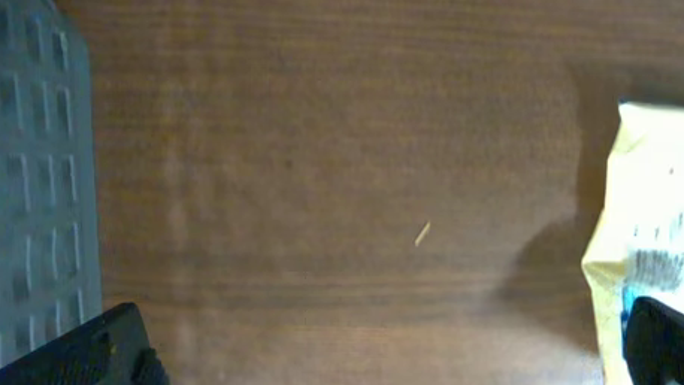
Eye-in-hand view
Q: Is it a move to the right to line the TCP up with the grey basket at (5, 254)? Write 1 for yes and 0 for no.
A: 0
Q: Would the hand remain short of the grey basket at (5, 254) following a 2.3 inches forward move along its axis? Write 1 for yes and 0 for no.
A: 1
